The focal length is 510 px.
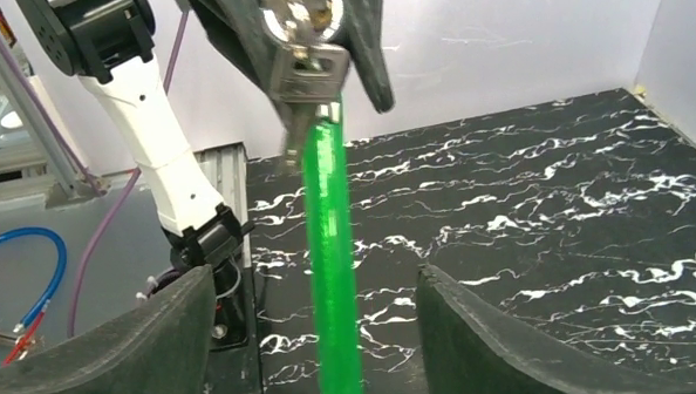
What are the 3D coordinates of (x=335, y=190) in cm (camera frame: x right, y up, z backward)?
(-0.4, 0.2, -14.6)

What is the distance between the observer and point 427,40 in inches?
33.53

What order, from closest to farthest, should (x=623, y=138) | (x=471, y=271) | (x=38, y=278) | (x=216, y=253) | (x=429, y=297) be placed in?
(x=429, y=297), (x=216, y=253), (x=471, y=271), (x=38, y=278), (x=623, y=138)

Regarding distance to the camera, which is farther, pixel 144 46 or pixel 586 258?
pixel 586 258

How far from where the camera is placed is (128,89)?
470 millimetres

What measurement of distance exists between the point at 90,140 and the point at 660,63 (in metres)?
0.986

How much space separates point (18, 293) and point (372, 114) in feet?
2.055

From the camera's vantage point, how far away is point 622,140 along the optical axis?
33.10 inches

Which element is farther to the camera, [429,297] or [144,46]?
[144,46]

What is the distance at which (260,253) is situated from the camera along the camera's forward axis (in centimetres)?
72.7

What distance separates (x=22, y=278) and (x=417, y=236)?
0.586 meters

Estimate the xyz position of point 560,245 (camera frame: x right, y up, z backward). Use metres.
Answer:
(0.283, -0.065, -0.691)

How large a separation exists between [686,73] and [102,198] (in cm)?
98.8

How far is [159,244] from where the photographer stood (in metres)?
0.755

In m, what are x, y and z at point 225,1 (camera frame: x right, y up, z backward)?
(-0.036, 0.056, -0.146)

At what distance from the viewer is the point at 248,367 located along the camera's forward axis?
59.2 cm

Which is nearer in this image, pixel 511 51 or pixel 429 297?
pixel 429 297

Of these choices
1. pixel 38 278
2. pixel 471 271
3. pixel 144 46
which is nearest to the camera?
pixel 144 46

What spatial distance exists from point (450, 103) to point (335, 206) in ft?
2.718

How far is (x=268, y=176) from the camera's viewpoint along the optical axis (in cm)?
85.7

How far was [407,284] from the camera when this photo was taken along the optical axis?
0.665 metres

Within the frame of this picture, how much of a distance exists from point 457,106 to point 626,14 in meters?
0.312

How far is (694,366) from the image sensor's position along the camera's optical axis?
554 mm
